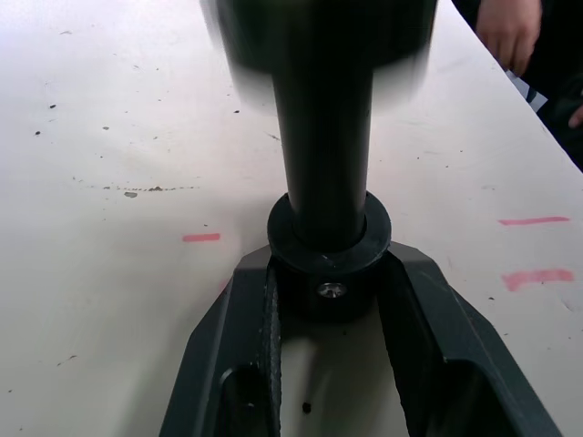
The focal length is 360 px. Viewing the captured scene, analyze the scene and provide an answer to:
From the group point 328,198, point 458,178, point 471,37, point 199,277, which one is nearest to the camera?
point 328,198

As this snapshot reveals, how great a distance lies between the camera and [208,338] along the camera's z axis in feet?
0.209

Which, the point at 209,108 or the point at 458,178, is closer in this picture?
the point at 458,178

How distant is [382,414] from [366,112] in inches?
2.60

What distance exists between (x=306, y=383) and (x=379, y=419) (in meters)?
0.018

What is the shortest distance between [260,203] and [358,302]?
0.051m

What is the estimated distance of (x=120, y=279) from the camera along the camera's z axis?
10.1 cm

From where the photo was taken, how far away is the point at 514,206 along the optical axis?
120 mm

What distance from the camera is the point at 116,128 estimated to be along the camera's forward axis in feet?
0.461

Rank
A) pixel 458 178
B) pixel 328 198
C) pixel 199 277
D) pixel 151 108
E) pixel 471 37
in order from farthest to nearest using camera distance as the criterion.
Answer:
pixel 471 37 → pixel 151 108 → pixel 458 178 → pixel 199 277 → pixel 328 198

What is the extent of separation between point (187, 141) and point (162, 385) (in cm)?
8.7

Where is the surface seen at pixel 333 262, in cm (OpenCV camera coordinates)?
(0.9, 1.0, 7.5)

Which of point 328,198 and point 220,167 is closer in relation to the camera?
point 328,198

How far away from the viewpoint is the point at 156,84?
6.20 inches

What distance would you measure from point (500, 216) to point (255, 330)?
9.6 cm

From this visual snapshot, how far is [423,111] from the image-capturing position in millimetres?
150

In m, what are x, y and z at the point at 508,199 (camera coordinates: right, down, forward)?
(0.075, -0.006, 0.121)

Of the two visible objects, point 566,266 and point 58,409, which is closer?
point 58,409

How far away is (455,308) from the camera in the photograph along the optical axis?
64 millimetres

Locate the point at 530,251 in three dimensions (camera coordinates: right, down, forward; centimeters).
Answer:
(7.4, 1.1, 10.9)

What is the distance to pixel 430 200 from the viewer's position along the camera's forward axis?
0.120 meters

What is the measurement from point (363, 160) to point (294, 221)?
2.1 centimetres

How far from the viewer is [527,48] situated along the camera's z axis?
502 mm
